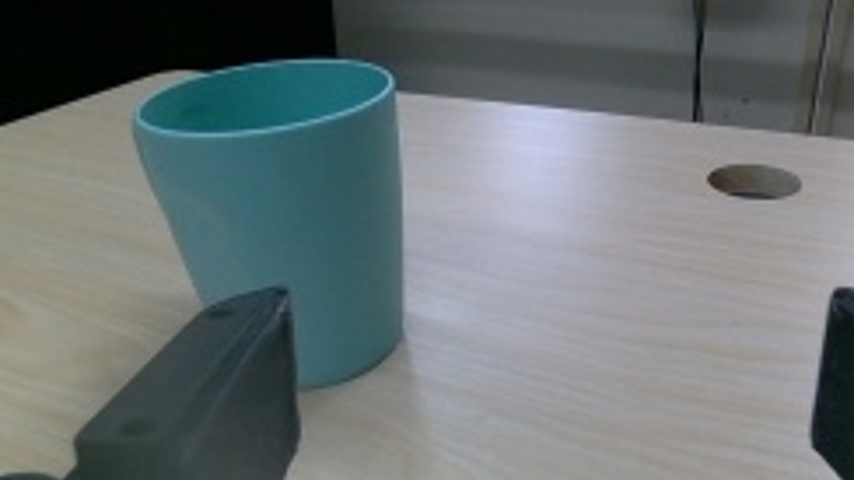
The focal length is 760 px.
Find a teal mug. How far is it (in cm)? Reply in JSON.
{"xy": [264, 138], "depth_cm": 22.2}
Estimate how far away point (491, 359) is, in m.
0.287
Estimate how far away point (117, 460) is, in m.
0.064
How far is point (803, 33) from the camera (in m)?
1.297
